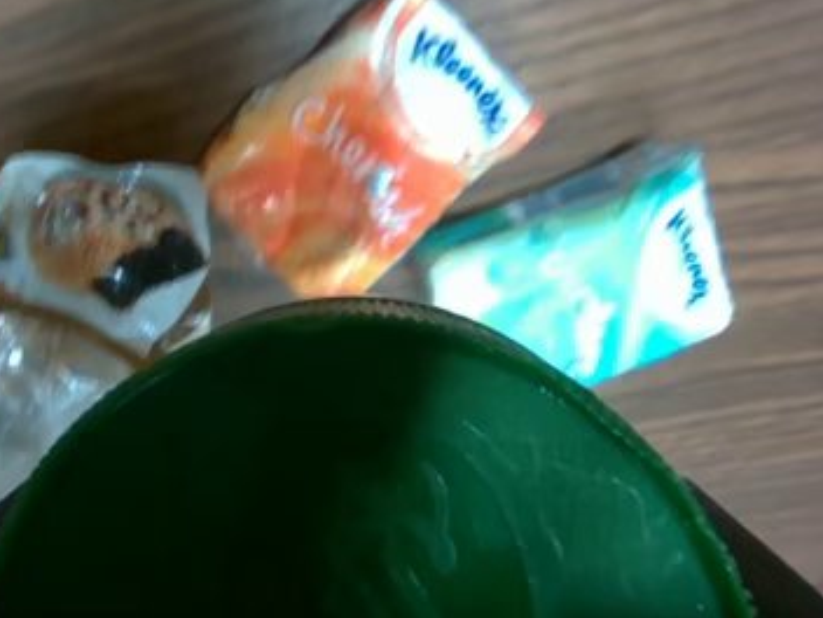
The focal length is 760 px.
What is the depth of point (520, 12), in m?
0.200
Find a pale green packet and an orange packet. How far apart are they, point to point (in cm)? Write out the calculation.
Pale green packet: at (581, 268), depth: about 19.1 cm
Orange packet: at (354, 148), depth: about 18.0 cm
Gap across the image: about 6.4 cm
Depth gap = 19.1 - 18.0 = 1.1 cm
Straight-line distance = sqrt(gap across the image^2 + depth gap^2) = sqrt(6.4^2 + 1.1^2) = 6.5 cm
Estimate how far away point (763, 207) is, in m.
0.222
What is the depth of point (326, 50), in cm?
17.7
